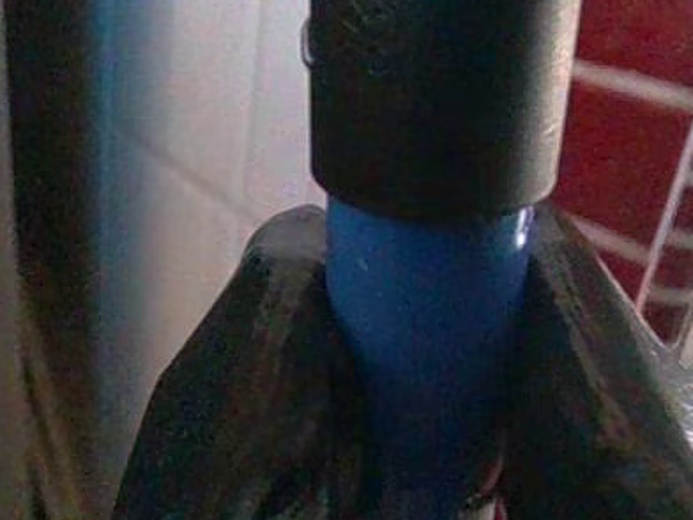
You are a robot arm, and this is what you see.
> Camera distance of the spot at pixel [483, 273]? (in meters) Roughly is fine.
0.07 m
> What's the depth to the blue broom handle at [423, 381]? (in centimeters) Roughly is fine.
7 cm
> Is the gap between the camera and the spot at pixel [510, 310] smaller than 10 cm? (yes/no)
yes
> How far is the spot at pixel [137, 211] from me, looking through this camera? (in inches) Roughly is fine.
21 in
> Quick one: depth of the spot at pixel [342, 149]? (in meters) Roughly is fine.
0.06 m
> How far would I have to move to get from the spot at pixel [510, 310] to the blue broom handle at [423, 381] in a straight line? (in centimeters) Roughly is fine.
1 cm
